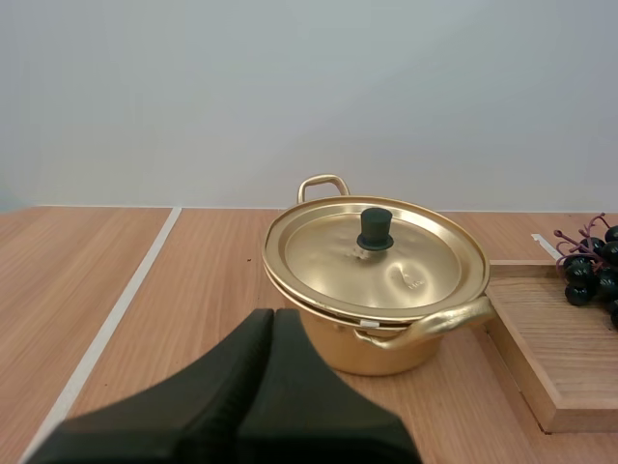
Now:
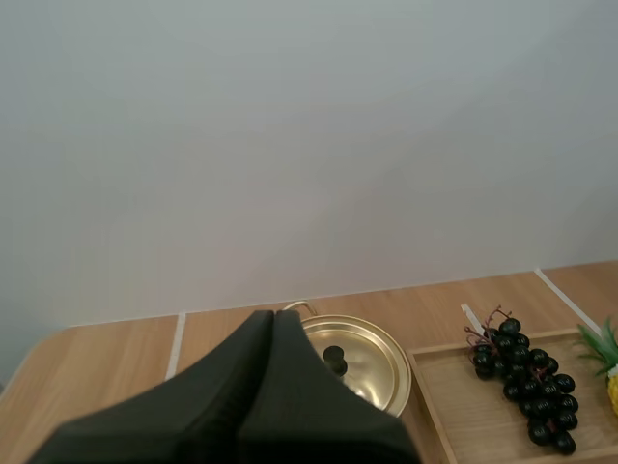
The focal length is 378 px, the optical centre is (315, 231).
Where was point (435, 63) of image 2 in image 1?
out of view
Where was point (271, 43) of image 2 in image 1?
out of view
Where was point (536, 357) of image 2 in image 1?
out of view
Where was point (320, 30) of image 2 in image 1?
out of view
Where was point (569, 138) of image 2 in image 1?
out of view
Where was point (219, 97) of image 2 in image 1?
out of view
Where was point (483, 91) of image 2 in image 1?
out of view
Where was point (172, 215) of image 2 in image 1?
out of view
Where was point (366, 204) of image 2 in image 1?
out of view
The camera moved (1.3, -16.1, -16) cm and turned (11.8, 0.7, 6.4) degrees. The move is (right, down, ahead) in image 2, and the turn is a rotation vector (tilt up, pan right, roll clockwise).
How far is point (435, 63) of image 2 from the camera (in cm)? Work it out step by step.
Same point in image 1: out of view, so can't triangulate
Depth by eye ≈ 49.2 cm
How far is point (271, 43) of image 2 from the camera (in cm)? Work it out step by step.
Same point in image 1: out of view, so can't triangulate
Depth by eye ≈ 45.9 cm
